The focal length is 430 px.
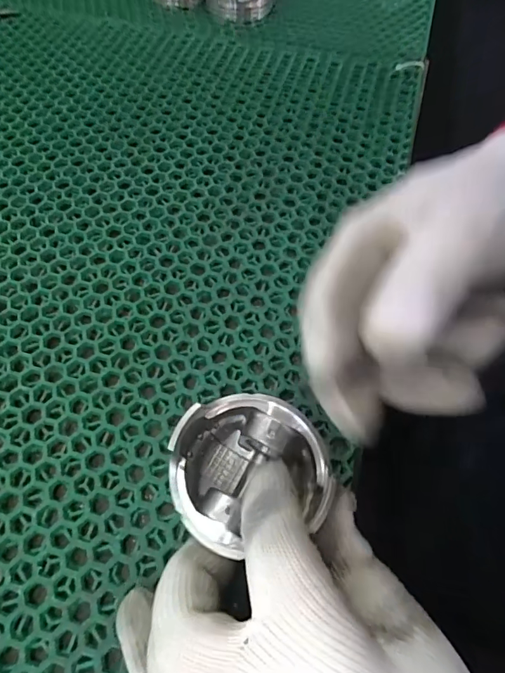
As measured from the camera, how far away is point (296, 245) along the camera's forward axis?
275 millimetres

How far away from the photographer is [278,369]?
239mm

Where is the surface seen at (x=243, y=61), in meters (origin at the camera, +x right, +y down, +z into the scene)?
(-0.008, -0.236, 0.362)

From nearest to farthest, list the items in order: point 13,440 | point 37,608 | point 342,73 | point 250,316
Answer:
point 37,608
point 13,440
point 250,316
point 342,73

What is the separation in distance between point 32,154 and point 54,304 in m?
0.132

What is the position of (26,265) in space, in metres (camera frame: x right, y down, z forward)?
(-0.141, -0.045, 0.263)

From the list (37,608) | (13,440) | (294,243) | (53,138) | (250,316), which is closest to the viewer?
(37,608)

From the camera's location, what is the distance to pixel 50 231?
10.81 inches

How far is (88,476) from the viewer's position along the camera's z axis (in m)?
0.208

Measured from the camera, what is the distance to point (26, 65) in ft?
1.158

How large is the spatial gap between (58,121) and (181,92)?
98 mm

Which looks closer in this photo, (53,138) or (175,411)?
(175,411)

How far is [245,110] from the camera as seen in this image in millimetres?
333

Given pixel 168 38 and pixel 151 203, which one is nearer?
pixel 151 203

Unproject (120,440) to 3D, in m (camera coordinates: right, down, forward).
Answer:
(-0.068, 0.053, 0.216)

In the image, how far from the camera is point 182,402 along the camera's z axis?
22.8 centimetres

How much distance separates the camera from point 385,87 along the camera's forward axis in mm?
352

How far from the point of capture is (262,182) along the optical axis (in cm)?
30.1

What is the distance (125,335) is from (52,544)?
110 mm

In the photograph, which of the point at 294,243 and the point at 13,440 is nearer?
the point at 13,440

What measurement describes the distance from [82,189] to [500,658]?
357mm

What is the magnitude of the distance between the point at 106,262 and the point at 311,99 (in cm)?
21.3

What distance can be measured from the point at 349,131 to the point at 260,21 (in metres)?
0.169
